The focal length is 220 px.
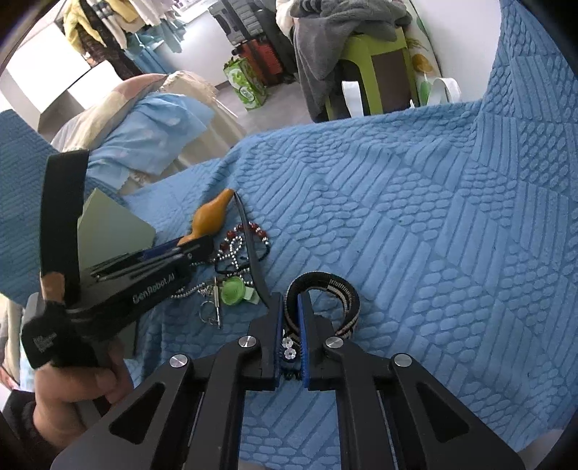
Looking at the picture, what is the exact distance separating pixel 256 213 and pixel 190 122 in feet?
1.91

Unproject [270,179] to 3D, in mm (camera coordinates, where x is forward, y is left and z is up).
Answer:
(225, 17, 64)

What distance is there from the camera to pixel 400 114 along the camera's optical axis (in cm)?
20.0

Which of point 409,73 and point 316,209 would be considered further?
point 409,73

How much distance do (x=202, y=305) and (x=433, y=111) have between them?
32.0cm

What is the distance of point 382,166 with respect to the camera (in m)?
0.18

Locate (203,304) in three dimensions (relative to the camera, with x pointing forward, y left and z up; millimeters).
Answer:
(184, 75, -57)

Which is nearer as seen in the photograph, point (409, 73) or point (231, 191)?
point (231, 191)

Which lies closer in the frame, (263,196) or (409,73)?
(263,196)

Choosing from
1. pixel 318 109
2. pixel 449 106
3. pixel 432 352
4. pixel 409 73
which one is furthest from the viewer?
pixel 318 109

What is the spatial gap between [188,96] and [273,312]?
75.6 centimetres

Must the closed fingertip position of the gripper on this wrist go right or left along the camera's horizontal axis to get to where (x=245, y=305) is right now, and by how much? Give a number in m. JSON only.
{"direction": "left", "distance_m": 0.034}

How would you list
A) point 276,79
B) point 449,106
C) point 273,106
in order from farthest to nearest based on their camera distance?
1. point 276,79
2. point 273,106
3. point 449,106

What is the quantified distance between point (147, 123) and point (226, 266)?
0.59 metres

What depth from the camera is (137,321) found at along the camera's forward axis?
209 mm

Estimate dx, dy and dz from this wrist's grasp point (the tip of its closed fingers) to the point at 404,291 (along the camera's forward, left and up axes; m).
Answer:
(0.004, -0.079, 0.002)

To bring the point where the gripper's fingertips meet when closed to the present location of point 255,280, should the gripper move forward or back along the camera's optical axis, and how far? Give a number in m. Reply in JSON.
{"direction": "forward", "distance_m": 0.035}

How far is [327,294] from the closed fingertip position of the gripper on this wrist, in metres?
0.04

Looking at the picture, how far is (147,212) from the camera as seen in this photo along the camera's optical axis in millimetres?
323

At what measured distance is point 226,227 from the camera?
0.707 ft

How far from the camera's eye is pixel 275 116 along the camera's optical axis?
1.11m

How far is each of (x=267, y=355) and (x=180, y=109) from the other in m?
0.72

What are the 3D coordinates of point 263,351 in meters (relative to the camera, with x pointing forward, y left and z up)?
(0.075, 0.009, -0.041)

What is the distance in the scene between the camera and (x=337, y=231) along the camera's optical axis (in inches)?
6.78

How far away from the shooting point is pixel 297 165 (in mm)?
222

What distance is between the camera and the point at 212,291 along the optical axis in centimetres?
18.5

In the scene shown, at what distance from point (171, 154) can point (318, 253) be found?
0.62 m
